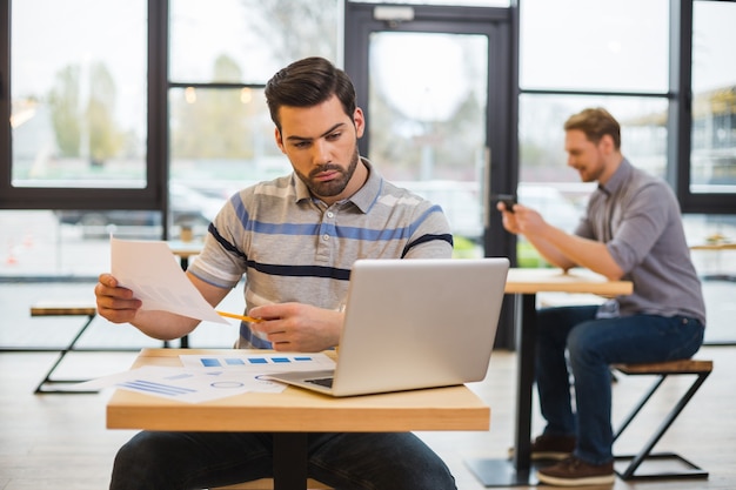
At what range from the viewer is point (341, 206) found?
6.73 feet

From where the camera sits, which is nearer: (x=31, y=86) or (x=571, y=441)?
(x=571, y=441)

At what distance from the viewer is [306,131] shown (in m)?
1.95

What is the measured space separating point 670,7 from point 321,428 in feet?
17.5

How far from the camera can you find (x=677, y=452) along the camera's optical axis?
11.8ft

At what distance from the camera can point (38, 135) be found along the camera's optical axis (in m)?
5.51

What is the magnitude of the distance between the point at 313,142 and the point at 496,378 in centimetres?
321

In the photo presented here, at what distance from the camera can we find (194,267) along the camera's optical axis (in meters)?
2.13

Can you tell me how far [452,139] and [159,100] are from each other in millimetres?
1895

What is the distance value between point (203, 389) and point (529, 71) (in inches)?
185

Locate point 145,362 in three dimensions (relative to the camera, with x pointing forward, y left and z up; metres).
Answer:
(1.66, 0.42, -0.22)

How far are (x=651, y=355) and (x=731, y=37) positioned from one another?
12.1 ft

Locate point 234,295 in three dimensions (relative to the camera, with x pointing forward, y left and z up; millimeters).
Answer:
(5570, 849, -322)

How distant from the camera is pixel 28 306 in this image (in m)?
5.58

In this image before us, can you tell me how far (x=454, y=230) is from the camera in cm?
577

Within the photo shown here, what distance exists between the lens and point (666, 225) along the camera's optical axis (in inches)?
129

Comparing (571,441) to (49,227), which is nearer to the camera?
(571,441)

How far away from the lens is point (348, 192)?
2.10 m

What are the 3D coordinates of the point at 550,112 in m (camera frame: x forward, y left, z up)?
(5.80, -1.21, 0.88)

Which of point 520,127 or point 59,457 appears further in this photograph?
point 520,127

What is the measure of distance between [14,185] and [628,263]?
3.92 metres
